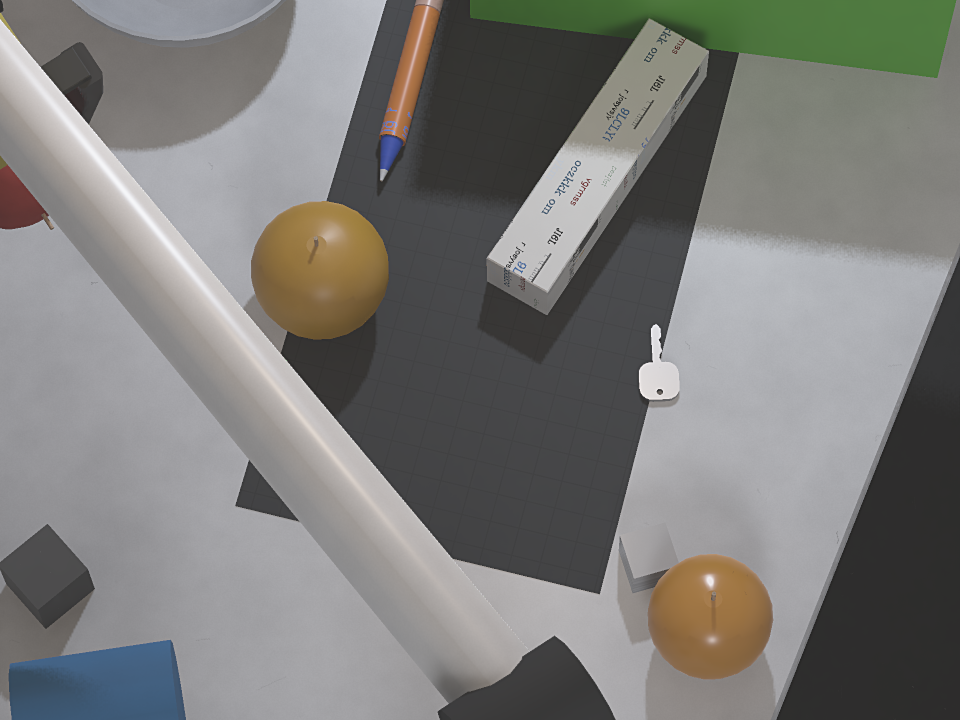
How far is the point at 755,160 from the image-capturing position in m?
2.256

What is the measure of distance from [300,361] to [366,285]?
0.079 metres

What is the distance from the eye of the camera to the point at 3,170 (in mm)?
2013

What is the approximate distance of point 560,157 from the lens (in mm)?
2216

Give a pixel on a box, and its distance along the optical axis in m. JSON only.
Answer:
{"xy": [597, 166], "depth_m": 2.214}

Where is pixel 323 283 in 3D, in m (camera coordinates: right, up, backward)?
(-0.094, 0.046, -2.149)

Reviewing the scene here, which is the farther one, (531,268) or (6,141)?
(531,268)

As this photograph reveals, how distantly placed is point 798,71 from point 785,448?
0.840 ft

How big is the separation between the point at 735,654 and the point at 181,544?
0.345 metres

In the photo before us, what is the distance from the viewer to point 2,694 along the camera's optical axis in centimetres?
213.2

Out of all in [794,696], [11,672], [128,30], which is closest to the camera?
[11,672]

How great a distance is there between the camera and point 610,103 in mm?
2230

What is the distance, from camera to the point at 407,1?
7.544 feet

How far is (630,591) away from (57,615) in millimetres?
344

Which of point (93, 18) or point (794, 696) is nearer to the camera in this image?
point (93, 18)

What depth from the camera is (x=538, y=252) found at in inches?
86.34

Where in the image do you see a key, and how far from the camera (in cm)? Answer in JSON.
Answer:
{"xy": [658, 374], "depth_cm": 219.9}

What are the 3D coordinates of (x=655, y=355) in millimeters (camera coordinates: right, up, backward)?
(108, 3, -2204)

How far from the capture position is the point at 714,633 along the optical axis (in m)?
2.075
